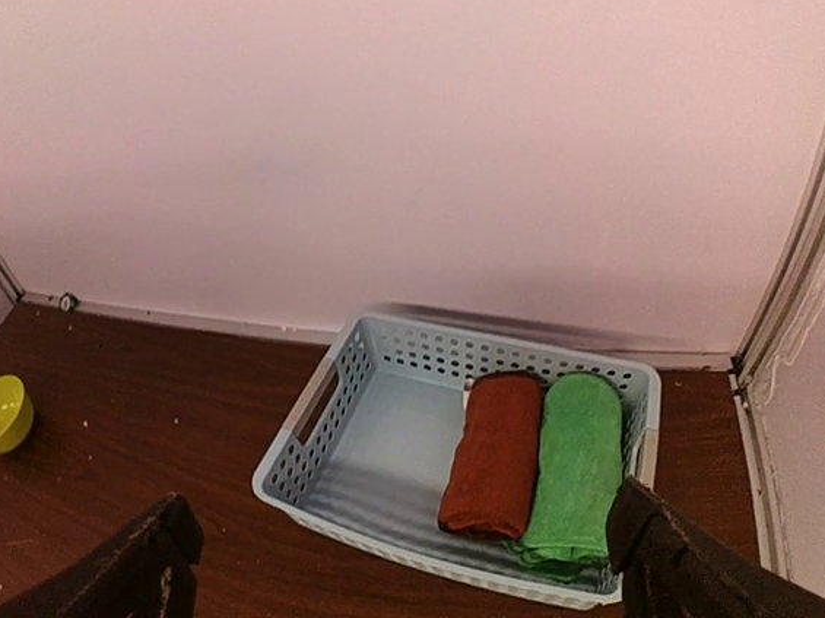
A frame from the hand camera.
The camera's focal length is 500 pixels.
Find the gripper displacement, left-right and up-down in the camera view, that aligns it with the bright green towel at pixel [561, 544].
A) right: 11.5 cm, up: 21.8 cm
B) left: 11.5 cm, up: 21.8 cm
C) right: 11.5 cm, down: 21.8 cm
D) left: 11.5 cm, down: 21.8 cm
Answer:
C) right: 11.5 cm, down: 21.8 cm
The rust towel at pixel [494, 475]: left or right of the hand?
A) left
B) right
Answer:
B) right
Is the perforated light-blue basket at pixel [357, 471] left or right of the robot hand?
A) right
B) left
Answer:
B) left
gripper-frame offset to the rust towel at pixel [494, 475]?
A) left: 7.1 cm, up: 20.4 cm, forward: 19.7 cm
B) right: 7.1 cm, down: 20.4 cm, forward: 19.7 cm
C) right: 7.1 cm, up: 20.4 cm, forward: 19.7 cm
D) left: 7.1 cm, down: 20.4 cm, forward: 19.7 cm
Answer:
B) right: 7.1 cm, down: 20.4 cm, forward: 19.7 cm
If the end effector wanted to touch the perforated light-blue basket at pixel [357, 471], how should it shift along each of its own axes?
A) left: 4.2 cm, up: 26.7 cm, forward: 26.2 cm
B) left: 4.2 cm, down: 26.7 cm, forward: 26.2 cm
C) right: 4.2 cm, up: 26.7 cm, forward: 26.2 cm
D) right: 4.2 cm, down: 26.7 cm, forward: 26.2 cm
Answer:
B) left: 4.2 cm, down: 26.7 cm, forward: 26.2 cm
